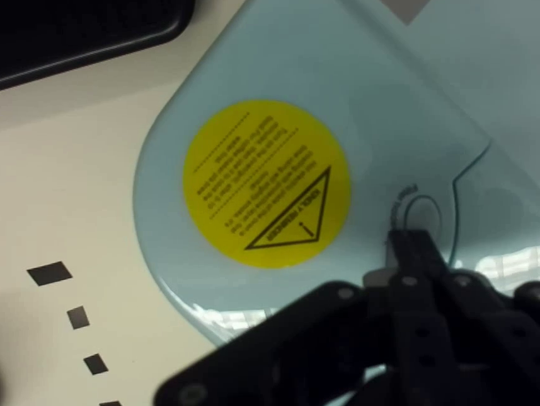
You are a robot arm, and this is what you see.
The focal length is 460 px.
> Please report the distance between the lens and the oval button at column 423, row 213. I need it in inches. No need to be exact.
Somewhere near 7 inches.
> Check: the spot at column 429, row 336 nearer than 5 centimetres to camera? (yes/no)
no
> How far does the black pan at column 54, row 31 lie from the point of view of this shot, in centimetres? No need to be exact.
Somewhere near 38 centimetres.
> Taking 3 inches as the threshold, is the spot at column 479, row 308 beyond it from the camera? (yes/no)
yes
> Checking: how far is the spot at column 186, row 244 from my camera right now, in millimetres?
Around 193 millimetres.
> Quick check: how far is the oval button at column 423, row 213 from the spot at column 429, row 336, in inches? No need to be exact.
My estimate is 3 inches.
